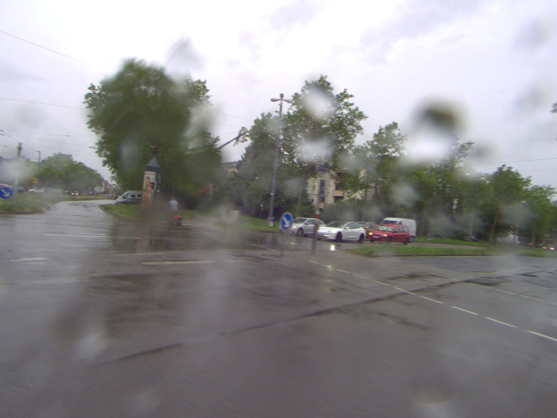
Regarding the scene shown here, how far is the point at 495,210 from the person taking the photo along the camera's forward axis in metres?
64.8

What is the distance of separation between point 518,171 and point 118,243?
6865cm

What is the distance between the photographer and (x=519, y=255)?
3226 cm

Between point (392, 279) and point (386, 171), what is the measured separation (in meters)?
30.8

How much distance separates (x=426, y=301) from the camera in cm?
738

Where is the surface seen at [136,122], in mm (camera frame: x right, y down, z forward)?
(-13383, -7824, 32138)

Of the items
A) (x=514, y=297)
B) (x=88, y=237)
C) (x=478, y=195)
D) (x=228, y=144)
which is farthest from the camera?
(x=478, y=195)

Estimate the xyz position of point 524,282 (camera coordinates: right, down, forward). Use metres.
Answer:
(9.19, 2.66, 13.10)

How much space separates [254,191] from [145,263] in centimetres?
4718

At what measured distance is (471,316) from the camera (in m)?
6.58

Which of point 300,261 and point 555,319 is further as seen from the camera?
point 300,261

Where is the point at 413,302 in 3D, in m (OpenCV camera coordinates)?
(2.77, 1.85, 7.11)

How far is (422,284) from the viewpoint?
9.47 metres

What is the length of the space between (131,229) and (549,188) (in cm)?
8721

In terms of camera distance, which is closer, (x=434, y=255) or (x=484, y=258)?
(x=434, y=255)

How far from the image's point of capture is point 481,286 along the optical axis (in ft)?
34.5

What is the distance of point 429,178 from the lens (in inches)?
1888

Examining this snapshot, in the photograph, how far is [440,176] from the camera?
171 ft

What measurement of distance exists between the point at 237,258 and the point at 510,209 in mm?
68188

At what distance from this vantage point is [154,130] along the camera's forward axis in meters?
34.6

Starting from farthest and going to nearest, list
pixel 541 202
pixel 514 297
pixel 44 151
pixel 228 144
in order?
pixel 541 202 > pixel 228 144 > pixel 44 151 > pixel 514 297

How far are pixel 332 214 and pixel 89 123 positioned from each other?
38.6 m

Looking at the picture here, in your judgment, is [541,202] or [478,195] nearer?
[478,195]
